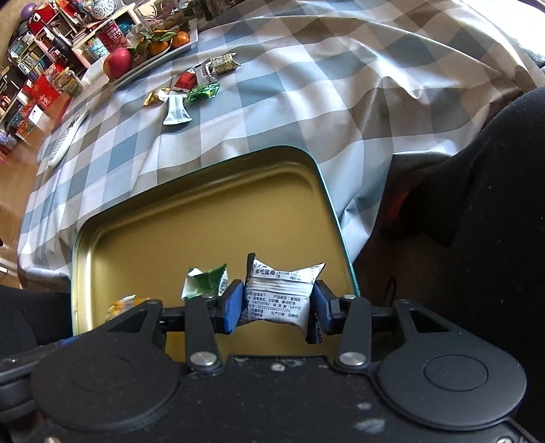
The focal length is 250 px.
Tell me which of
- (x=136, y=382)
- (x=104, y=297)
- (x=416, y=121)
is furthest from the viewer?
(x=416, y=121)

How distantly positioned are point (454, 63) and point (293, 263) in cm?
36.4

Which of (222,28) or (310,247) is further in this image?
(222,28)

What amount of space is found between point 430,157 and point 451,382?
25.1cm

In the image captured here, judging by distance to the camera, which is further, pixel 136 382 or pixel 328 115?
pixel 328 115

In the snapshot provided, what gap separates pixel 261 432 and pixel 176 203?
0.849 ft

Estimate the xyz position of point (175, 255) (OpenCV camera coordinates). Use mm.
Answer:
(-107, 32, 243)

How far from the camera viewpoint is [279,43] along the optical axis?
37.5cm

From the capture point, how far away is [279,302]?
0.124 metres

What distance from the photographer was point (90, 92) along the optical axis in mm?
551

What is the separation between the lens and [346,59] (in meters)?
0.315

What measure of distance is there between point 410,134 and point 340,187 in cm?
13.2

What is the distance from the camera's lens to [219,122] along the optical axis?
31.5 centimetres

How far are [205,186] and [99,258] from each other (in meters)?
0.176

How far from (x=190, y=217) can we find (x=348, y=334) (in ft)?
0.730

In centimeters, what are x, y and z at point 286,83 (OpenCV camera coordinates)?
(0.9, -19.4, 31.8)

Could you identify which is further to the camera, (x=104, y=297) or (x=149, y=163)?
(x=149, y=163)

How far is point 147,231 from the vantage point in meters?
0.261

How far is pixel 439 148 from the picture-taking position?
244mm

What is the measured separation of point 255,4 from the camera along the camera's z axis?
43.2 centimetres

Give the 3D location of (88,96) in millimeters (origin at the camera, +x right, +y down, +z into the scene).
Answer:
(-594, -391, 541)

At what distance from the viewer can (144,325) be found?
7.0 centimetres

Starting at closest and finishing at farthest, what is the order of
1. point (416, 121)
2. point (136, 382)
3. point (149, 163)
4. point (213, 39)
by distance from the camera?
point (136, 382) → point (416, 121) → point (149, 163) → point (213, 39)
